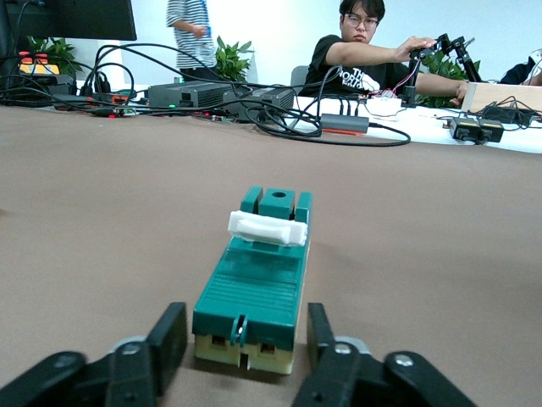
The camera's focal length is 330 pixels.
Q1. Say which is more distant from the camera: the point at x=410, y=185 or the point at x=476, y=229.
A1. The point at x=410, y=185

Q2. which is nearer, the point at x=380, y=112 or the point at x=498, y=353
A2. The point at x=498, y=353

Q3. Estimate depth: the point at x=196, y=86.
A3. About 78.3cm

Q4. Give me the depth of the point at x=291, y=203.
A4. About 19.9cm

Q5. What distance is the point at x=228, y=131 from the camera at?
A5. About 58.4cm

